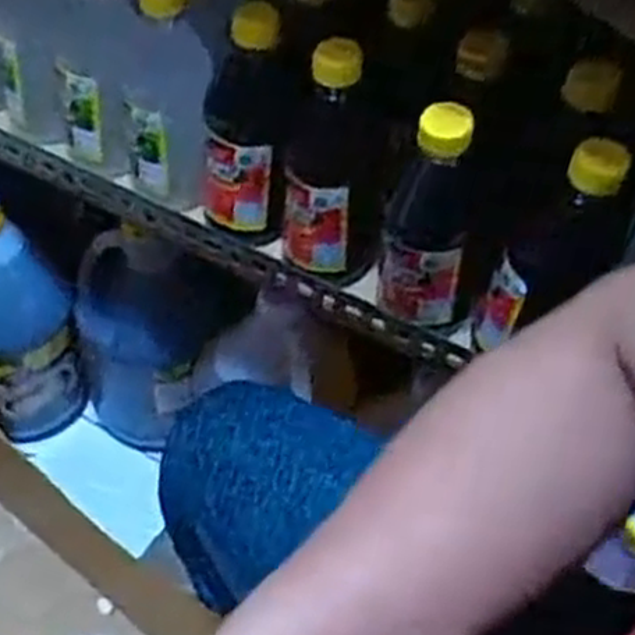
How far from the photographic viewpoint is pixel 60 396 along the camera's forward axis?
1.027 m

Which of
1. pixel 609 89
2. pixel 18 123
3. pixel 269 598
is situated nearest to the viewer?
pixel 269 598

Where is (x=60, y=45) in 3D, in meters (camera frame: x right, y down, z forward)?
(-0.179, -0.189, 0.718)

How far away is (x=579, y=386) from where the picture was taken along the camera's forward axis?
1.289 ft

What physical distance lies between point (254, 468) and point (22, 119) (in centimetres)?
36.9

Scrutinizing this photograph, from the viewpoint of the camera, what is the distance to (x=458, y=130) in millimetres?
578

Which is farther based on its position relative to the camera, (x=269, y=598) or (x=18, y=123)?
(x=18, y=123)

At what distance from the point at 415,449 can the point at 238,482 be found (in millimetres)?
228

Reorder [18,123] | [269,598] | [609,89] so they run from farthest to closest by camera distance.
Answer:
[18,123] → [609,89] → [269,598]

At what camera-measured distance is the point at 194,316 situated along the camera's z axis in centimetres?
89.7

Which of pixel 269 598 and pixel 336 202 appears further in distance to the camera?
pixel 336 202

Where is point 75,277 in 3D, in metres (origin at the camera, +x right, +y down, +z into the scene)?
(-0.221, -0.036, 0.937)

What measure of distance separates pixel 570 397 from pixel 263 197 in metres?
0.363

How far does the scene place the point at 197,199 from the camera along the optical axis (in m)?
0.734

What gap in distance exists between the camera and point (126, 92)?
2.323 feet

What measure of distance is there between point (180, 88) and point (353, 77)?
136 mm

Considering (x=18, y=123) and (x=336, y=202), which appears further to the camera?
(x=18, y=123)

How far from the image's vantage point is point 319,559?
364 mm

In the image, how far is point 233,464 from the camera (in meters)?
0.601

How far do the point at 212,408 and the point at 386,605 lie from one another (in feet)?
0.888

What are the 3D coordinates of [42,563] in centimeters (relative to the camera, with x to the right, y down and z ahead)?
(-27.1, 24.3, 99.0)

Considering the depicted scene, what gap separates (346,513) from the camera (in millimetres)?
381
